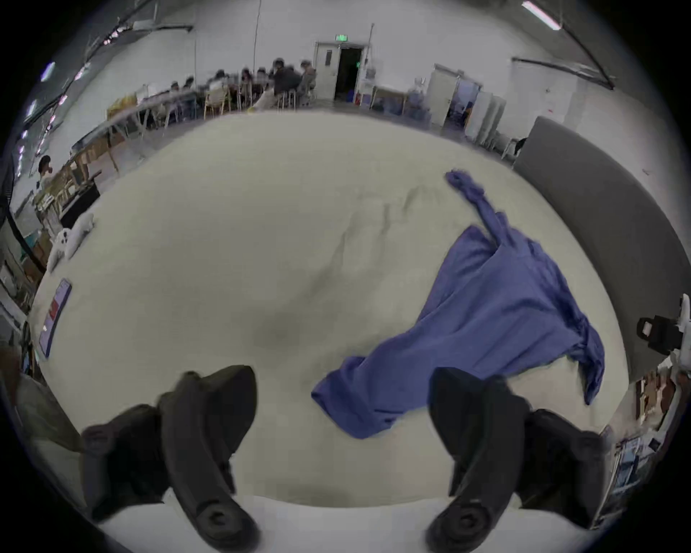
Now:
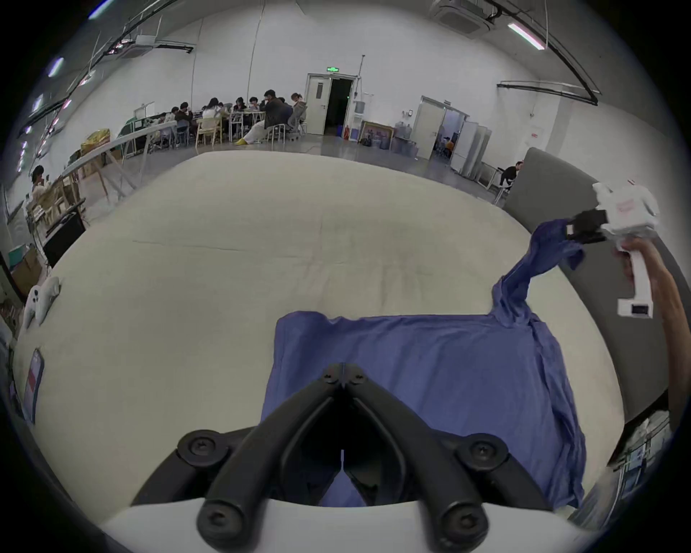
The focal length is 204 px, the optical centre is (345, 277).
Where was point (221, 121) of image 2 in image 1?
[229, 92]
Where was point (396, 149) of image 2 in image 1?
[409, 115]
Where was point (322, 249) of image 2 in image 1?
[354, 170]
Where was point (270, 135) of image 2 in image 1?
[280, 102]
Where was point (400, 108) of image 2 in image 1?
[412, 76]
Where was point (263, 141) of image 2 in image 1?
[273, 108]
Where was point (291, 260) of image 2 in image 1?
[331, 175]
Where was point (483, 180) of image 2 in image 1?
[498, 149]
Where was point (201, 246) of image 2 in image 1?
[249, 168]
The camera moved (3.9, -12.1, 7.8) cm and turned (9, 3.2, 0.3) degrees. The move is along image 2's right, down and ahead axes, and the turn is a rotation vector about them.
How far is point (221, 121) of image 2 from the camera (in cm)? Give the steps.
Match in image 1: (229, 92)
Lens distortion: too large to triangulate
Estimated depth: about 328.2 cm
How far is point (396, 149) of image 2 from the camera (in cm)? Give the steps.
Match in image 1: (409, 115)
Lens distortion: too large to triangulate
Estimated depth: about 521.6 cm
